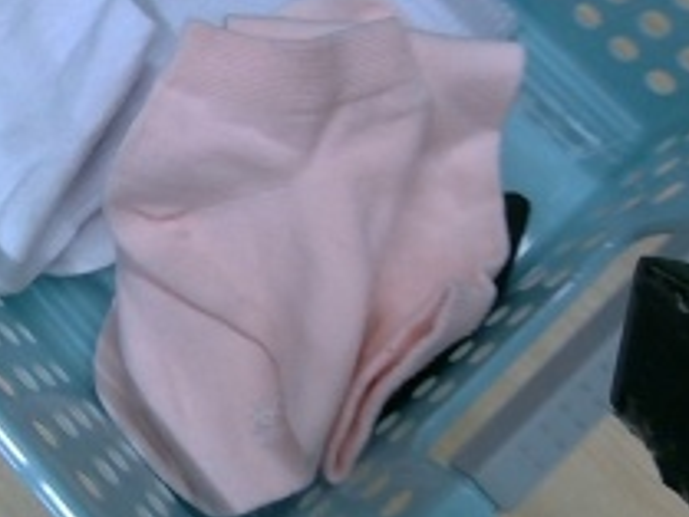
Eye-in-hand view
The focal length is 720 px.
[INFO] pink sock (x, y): [308, 235]
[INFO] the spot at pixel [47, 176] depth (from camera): 19.3 centimetres.
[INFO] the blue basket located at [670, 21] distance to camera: 21.9 centimetres.
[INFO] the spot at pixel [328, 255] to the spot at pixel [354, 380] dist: 3.4 centimetres.
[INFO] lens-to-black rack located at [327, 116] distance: Not in the image.
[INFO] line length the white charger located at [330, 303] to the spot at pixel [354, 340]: Can't see any white charger.
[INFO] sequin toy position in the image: Can't see any sequin toy.
